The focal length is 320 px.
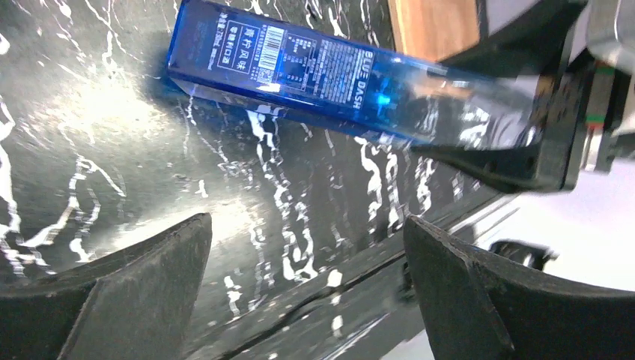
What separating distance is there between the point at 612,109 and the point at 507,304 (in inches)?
5.22

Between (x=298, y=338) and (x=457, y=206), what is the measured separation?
356mm

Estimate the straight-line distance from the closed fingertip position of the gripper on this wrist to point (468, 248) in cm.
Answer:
7.1

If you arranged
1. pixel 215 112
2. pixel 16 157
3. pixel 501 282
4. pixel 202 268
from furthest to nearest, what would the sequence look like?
pixel 215 112, pixel 16 157, pixel 202 268, pixel 501 282

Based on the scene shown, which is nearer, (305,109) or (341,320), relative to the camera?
(305,109)

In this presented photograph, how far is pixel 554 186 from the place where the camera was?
0.153 metres

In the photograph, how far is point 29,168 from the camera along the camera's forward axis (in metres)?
0.221

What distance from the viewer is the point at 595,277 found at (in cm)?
61.7

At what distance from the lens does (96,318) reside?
0.070m

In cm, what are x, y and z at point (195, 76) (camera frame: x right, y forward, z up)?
(-8.1, 22.4, 7.4)

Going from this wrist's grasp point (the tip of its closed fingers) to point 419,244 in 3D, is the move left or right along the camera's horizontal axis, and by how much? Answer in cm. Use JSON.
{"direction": "right", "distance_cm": 4.5}

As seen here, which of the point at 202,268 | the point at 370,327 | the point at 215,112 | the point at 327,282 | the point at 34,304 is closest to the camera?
the point at 34,304

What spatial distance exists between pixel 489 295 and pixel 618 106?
13.0 cm

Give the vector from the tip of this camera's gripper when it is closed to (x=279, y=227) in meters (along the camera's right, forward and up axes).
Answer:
(-0.031, 0.193, -0.029)

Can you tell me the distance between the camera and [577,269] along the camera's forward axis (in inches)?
25.12

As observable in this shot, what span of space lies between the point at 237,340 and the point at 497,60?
0.331m

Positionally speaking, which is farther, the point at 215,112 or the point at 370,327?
the point at 370,327

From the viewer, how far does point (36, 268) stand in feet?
0.736

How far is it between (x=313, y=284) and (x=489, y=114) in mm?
253

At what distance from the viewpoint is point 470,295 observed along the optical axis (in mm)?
87

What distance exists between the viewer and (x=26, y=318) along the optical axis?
0.174 feet

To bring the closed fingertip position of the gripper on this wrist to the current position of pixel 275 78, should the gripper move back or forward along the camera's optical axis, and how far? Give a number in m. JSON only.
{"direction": "forward", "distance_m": 0.078}

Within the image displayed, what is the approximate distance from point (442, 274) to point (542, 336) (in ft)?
0.147

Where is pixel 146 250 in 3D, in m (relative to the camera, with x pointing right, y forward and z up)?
(-0.050, 0.097, -0.020)

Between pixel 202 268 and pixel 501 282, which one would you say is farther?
pixel 202 268

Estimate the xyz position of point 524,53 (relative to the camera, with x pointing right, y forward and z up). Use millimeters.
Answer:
(136, 205, 83)

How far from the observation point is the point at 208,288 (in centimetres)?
29.9
